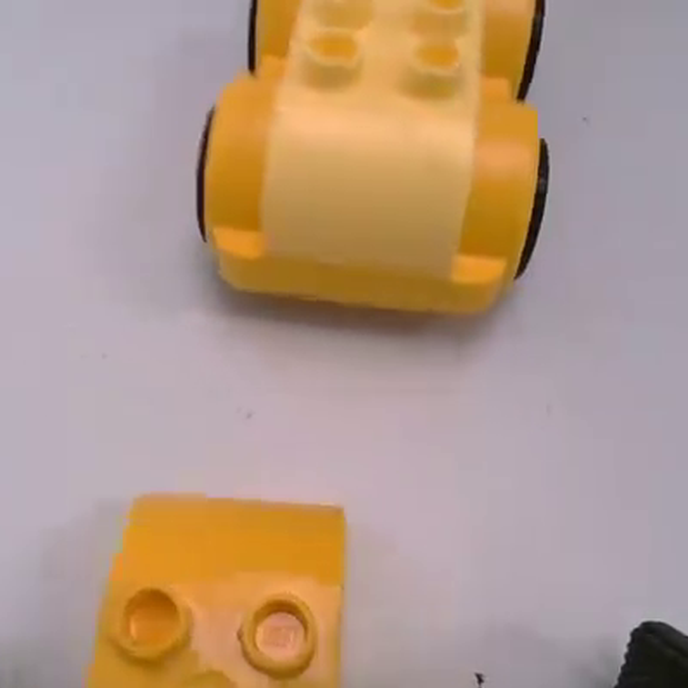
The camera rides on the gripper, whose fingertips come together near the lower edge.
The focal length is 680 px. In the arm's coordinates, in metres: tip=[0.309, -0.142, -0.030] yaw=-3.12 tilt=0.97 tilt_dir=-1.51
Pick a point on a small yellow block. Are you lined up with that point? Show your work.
Small yellow block: at (213, 666)
Where the gripper would land if lowered vertically: (307, 666)
Gap right in the image: about -0.011 m
Gap up in the image: about -0.003 m
Image right, in the arm's axes = (cos(yaw), sin(yaw)) = (cos(-3.12), sin(-3.12)) = (-1.000, -0.022)
Image up, in the arm's axes = (-sin(yaw), cos(yaw)) = (0.022, -1.000)
Move = gap right * image right + gap up * image up = -0.011 * (-1.000, -0.022) + (-0.003) * (0.022, -1.000) = (0.011, 0.003) m
Goal = tip + move = (0.309, -0.142) + (0.011, 0.003) = (0.320, -0.139) m
Distance to move = sqrt(0.011^2 + 0.003^2) = 0.011 m
Lined up (within 0.02 m)? 0.011 < 0.02, so yes
